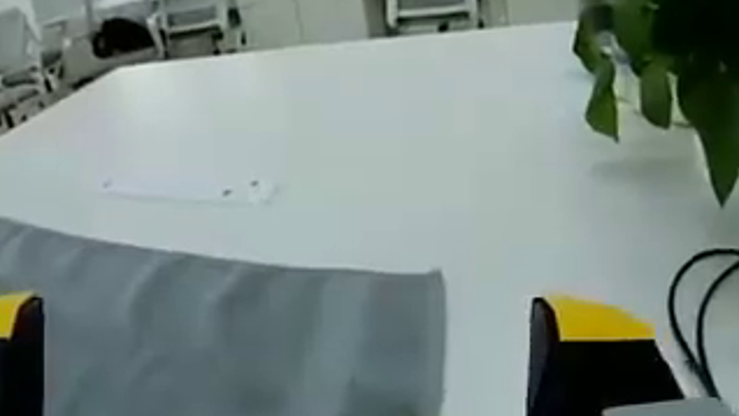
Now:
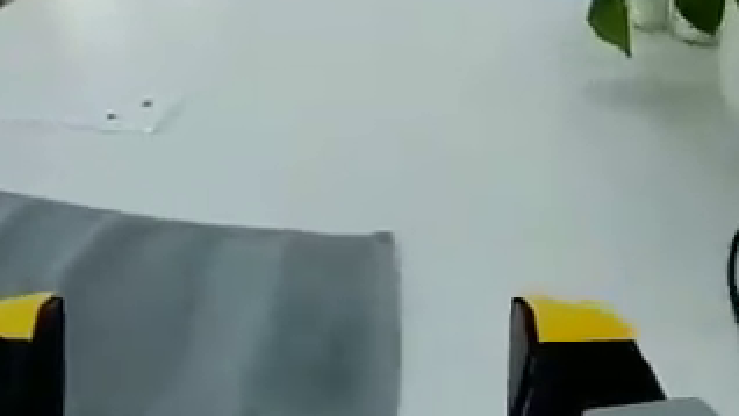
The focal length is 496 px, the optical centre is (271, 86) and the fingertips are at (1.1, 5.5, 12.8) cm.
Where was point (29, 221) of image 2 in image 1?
[177, 270]
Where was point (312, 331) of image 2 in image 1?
[387, 339]
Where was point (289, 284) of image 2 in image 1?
[373, 308]
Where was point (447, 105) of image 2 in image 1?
[481, 184]
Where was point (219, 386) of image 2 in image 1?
[331, 370]
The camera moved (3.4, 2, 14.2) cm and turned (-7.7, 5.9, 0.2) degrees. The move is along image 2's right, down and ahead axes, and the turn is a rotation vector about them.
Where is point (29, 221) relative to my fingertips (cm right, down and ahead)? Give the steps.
Same point in image 1: (177, 270)
Lens distortion: too large to triangulate
Estimated depth ≈ 31.6 cm
Right of the camera ≈ -17.4 cm
Down from the camera ≈ 9.8 cm
Offset = (right, down, depth) - fingertips = (-17.4, 9.8, 31.6) - (1.1, 5.5, 12.8) = (-18.5, 4.3, 18.8) cm
Between the fingers? no
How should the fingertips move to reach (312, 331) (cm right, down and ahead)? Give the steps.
Same point in image 1: (387, 339)
Lens distortion: too large to triangulate
Estimated depth ≈ 20.9 cm
Right of the camera ≈ 1.9 cm
Down from the camera ≈ 11.3 cm
Offset = (right, down, depth) - fingertips = (1.9, 11.3, 20.9) - (1.1, 5.5, 12.8) = (0.8, 5.8, 8.1) cm
Between the fingers? no
